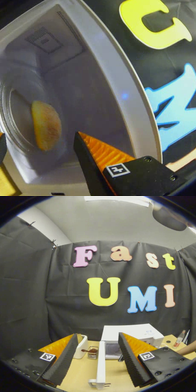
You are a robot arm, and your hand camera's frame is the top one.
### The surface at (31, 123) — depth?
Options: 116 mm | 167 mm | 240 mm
240 mm

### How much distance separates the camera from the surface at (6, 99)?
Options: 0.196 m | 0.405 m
0.196 m

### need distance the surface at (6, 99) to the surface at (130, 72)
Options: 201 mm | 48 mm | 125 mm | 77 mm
201 mm

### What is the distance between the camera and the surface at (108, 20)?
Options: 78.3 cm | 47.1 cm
47.1 cm

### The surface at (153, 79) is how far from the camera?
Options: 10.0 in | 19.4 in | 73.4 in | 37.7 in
19.4 in

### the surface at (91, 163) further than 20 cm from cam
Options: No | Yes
No

